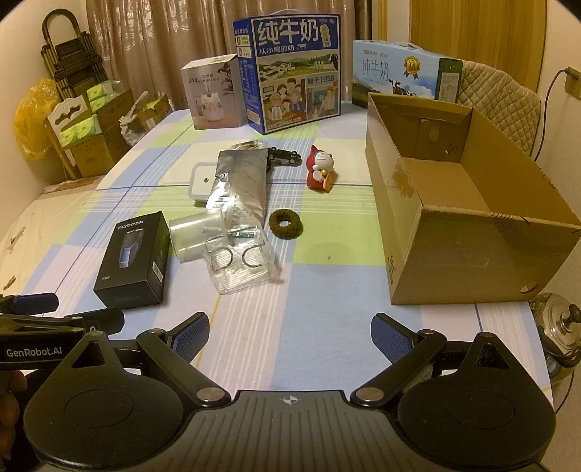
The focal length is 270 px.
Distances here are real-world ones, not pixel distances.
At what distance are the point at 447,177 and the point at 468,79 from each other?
1.455ft

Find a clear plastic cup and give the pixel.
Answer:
(191, 236)

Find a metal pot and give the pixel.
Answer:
(559, 327)

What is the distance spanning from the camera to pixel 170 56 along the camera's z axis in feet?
4.318

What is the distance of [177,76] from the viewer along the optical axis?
4.653 ft

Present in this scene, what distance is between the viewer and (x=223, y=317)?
0.281 metres

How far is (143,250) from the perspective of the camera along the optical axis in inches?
11.68

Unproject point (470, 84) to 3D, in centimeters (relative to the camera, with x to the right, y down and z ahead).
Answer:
(53.2, -48.8, 55.1)

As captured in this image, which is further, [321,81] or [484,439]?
[321,81]

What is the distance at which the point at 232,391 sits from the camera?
22.6 centimetres

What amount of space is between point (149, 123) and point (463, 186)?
1.294 m

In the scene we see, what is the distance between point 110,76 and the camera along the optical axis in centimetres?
139.2

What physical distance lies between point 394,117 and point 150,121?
113.8 cm

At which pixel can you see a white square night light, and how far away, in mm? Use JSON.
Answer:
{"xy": [202, 182], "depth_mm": 411}

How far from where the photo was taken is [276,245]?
1.151 feet

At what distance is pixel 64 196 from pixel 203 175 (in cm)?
128.4

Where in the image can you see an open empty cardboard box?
[454, 203]

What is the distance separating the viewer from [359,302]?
0.928ft

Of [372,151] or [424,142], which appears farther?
[424,142]

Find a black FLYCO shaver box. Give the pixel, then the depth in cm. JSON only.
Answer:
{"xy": [136, 258], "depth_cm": 28.9}

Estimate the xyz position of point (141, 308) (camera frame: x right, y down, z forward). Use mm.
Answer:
(-179, 69, 292)

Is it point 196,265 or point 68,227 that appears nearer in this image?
point 196,265

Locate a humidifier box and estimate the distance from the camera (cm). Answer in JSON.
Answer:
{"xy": [214, 96], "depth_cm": 56.8}
